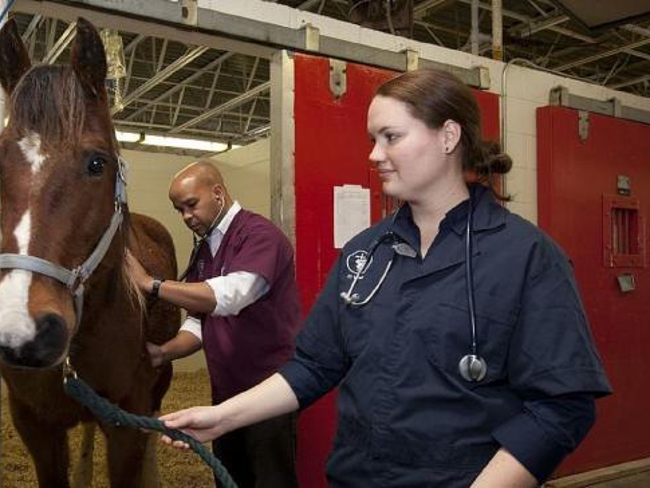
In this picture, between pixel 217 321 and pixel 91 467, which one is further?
pixel 91 467

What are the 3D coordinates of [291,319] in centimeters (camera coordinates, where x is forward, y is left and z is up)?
(204, 11, -25)

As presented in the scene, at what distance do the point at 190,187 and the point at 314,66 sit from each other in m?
0.75

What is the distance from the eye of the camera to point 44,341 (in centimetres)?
107

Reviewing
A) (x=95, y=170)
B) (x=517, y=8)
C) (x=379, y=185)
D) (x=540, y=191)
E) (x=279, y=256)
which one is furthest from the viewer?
(x=517, y=8)

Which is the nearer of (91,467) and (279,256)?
(279,256)

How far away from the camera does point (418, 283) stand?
1074 millimetres

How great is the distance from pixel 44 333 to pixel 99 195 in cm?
36

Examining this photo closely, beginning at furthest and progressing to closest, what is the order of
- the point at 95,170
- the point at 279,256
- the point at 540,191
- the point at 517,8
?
the point at 517,8 > the point at 540,191 > the point at 279,256 > the point at 95,170

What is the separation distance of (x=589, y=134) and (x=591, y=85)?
13.7 inches

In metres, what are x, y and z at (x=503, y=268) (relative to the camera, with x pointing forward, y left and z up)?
(1.00, -0.29, -0.04)

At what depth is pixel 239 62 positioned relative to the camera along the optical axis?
642 cm

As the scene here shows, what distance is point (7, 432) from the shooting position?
3736 mm

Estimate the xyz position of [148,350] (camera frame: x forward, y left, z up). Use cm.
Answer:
(195, 55, -33)

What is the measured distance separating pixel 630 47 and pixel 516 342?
5.29m

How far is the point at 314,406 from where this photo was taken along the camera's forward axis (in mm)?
2463

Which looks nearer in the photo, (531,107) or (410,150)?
(410,150)

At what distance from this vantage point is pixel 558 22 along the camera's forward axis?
4.90 meters

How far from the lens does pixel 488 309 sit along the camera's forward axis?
99 centimetres

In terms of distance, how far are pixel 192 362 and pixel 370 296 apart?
4.90m

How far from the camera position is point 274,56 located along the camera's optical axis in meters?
2.45

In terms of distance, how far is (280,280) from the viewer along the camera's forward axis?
2.02m

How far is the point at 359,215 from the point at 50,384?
138 centimetres
